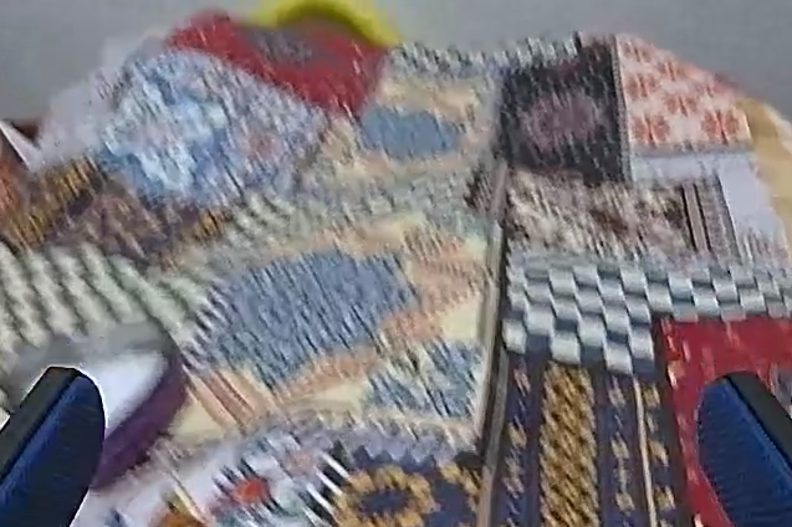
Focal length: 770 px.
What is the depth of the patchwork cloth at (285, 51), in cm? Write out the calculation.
Actual size ≈ 23.2 cm
Edge pixels: (196, 16), (371, 86)
Size in pixels = √((371 − 196)² + (86 − 16)²) = 188 px
Distance = focal length × actual size / size in pixels = 770 × 23.2 / 188 = 95.0 cm
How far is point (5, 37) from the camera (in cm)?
165.5
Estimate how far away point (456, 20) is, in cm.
156.3
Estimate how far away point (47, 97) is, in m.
1.72
